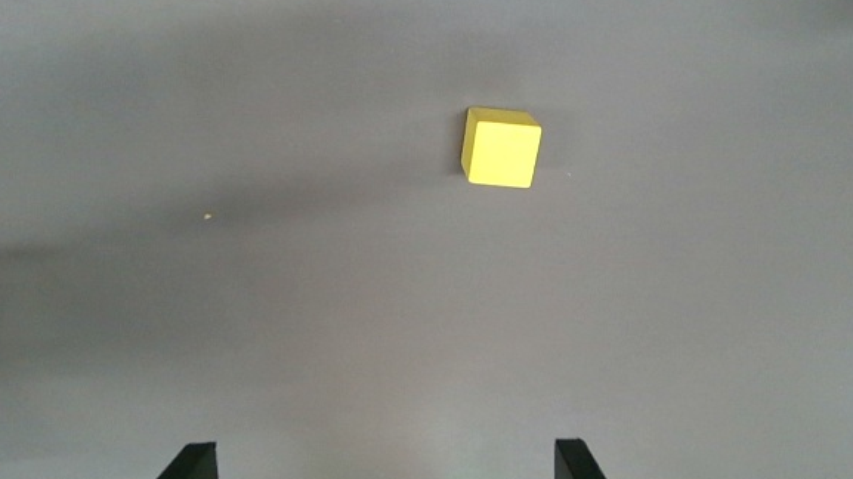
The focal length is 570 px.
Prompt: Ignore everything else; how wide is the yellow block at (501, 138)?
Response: around 5.7 cm

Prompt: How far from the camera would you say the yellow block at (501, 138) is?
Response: around 43.6 cm

